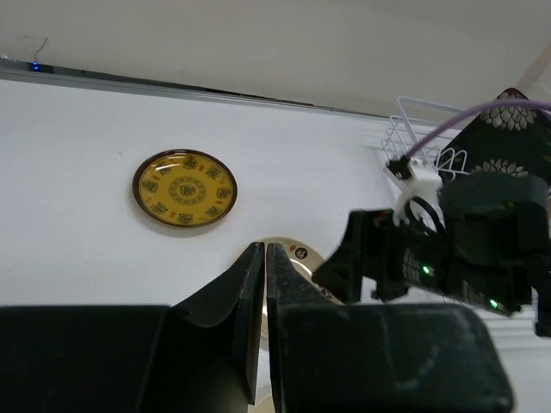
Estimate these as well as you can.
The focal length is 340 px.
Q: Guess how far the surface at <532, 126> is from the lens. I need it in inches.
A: 20.4
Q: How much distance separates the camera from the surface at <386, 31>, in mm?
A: 650
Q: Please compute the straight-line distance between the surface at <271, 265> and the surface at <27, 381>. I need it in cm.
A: 8.2
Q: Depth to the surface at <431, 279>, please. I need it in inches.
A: 11.9
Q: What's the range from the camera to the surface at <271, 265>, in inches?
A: 4.3
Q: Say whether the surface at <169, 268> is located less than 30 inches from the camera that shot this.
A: Yes
